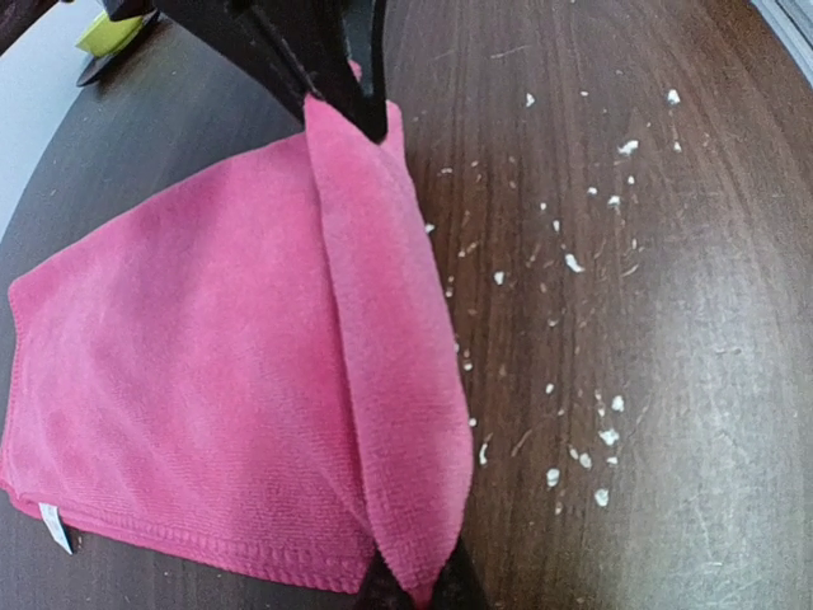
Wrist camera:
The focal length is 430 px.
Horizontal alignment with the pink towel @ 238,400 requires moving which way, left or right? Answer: left
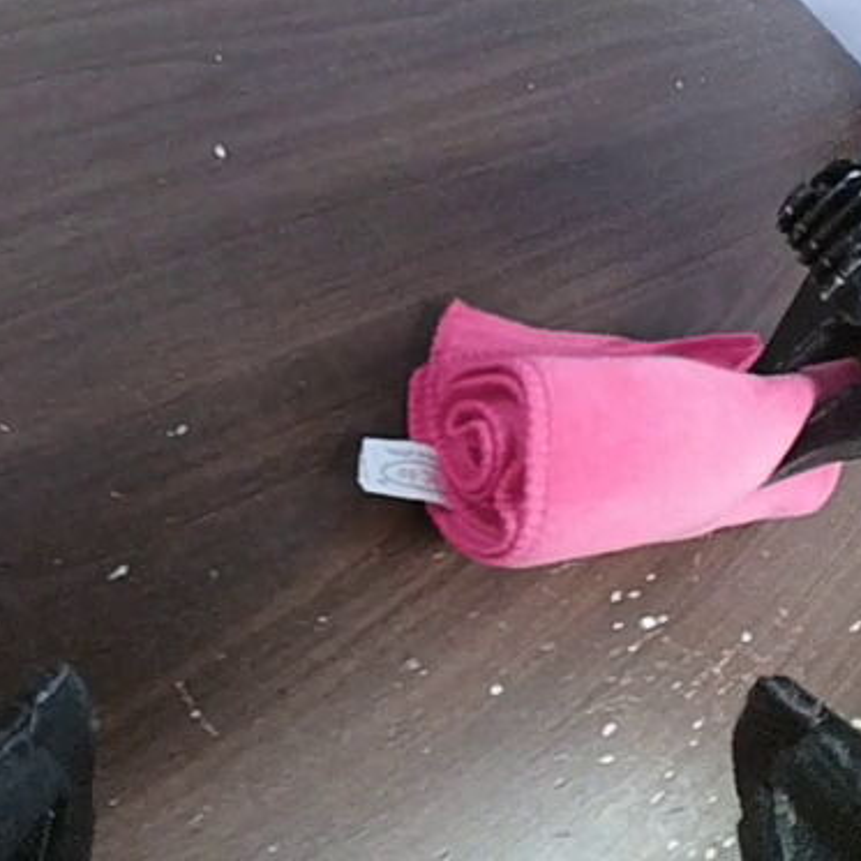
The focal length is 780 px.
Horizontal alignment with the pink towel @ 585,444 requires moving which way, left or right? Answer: right
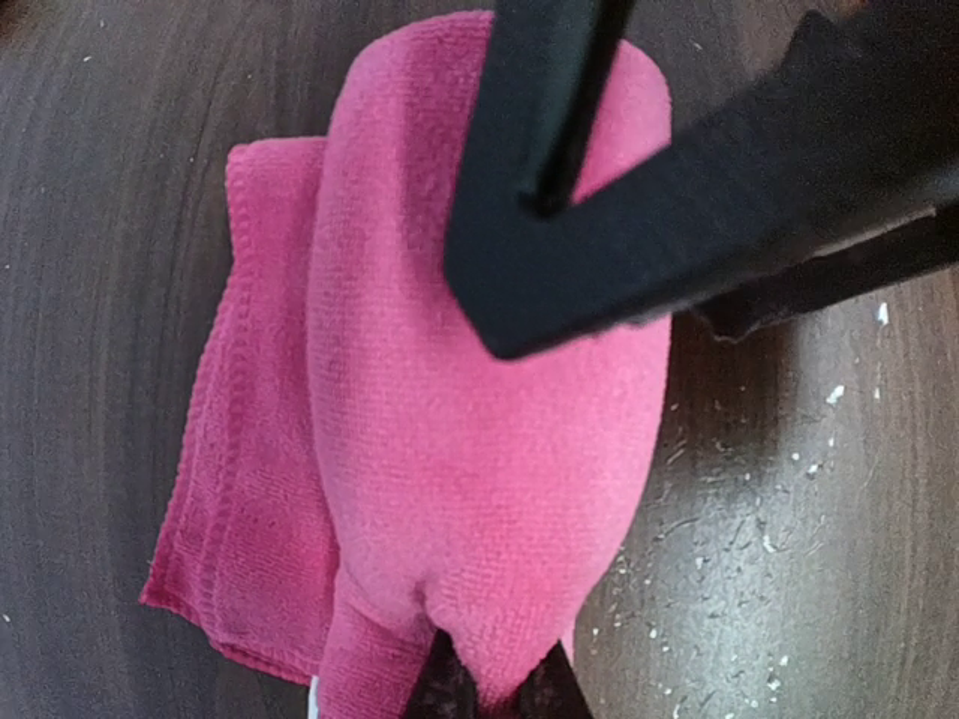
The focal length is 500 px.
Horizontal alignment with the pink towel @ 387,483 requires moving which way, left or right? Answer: left
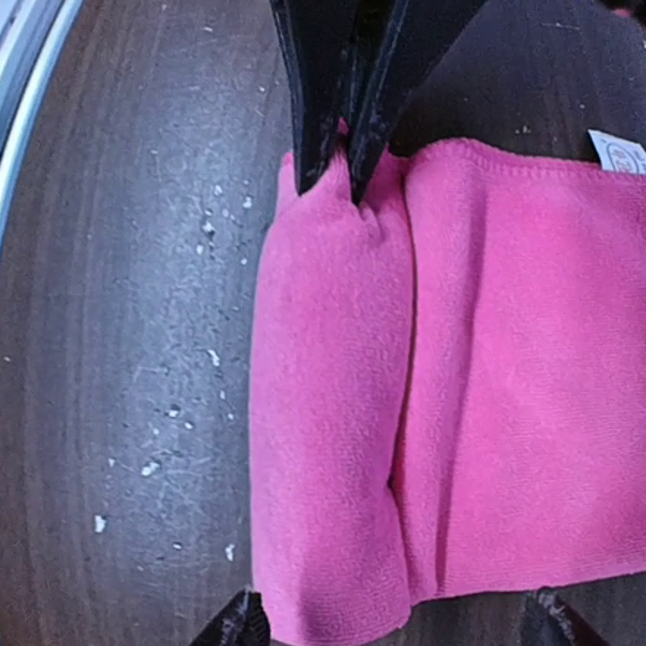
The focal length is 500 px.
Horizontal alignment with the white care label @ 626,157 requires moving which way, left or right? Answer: right
